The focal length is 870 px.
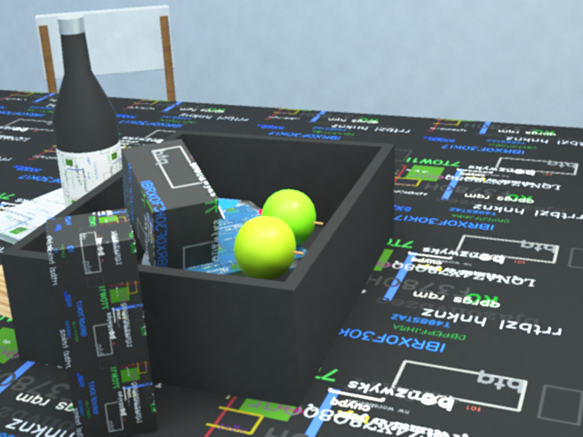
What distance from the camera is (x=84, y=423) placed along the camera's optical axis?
741 mm

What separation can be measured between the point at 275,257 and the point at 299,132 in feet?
2.428

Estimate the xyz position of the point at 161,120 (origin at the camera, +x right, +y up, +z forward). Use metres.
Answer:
(-0.246, 0.185, 1.646)

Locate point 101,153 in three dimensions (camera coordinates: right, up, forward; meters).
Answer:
(-0.223, 0.077, 1.019)

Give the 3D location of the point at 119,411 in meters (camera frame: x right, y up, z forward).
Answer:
(-0.148, -0.166, 0.745)

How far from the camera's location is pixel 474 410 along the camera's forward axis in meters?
0.777

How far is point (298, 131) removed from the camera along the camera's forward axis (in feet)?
5.086

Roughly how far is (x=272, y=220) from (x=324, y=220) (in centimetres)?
30.9

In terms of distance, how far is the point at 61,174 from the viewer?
1040 mm

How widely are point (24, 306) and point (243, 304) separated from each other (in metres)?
0.236

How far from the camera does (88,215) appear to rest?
2.416ft

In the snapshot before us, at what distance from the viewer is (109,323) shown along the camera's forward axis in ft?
2.336

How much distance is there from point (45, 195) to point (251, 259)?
55.7 centimetres

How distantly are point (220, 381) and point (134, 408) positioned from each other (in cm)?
9.2

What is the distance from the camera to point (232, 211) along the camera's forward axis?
1046 millimetres

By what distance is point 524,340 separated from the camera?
0.881 meters

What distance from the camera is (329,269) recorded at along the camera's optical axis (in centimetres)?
84.5

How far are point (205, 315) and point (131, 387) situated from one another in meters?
0.093
